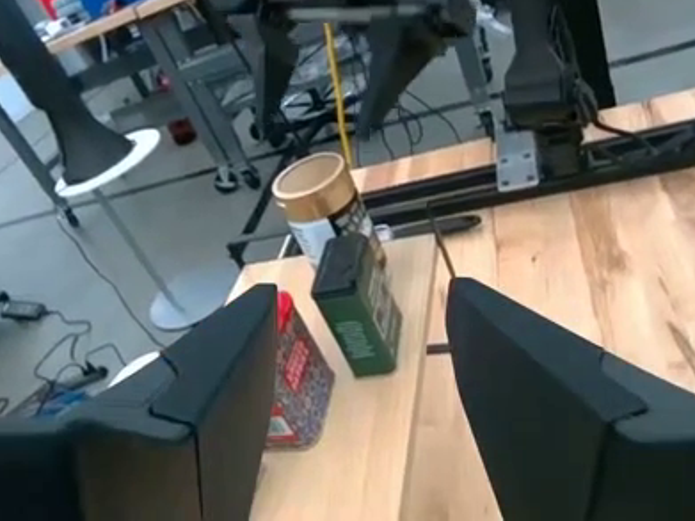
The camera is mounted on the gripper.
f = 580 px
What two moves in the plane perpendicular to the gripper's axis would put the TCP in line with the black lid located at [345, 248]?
0.8cm right and 10.5cm down.
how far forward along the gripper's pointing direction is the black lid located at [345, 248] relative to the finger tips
26.3cm.
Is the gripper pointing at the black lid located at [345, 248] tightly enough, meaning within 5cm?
Nope.
